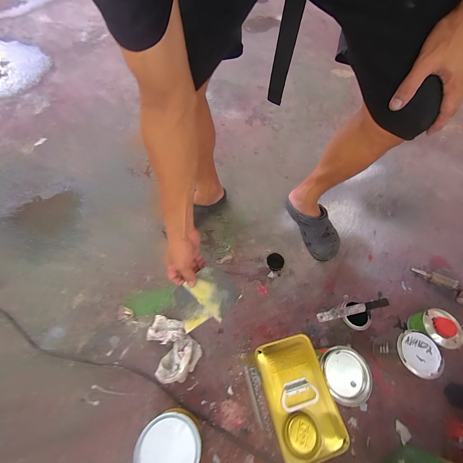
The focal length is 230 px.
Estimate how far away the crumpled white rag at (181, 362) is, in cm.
59.4
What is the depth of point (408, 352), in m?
0.550
